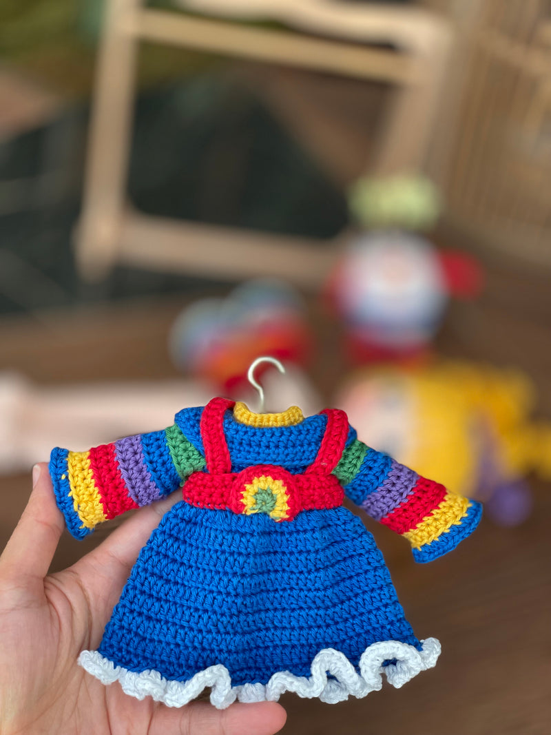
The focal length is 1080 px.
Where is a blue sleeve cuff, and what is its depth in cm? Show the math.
Position in the image: (65, 492)
Edge pixels: (53, 449), (78, 538)
Size in pixels = √((78 - 53)² + (538 - 449)²) = 92 px
True size ≈ 3.2 cm
Depth = focal length × true size / size in pixels = 1080 × 3.2 / 92 = 37.6 cm
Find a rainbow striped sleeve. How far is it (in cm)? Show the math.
Position in the image: (120, 475)
Edge pixels: (56, 499), (195, 449)
Size in pixels = √((195 - 56)² + (499 - 449)²) = 148 px
True size ≈ 5.0 cm
Depth = focal length × true size / size in pixels = 1080 × 5.0 / 148 = 36.5 cm
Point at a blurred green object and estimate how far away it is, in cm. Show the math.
Position in the image: (394, 202)
Edge pixels: (348, 200), (440, 204)
Size in pixels = √((440 - 348)² + (204 - 200)²) = 92 px
True size ≈ 5.9 cm
Depth = focal length × true size / size in pixels = 1080 × 5.9 / 92 = 69.3 cm
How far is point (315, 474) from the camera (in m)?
0.369
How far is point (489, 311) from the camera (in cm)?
82.1
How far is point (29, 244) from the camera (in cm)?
88.2
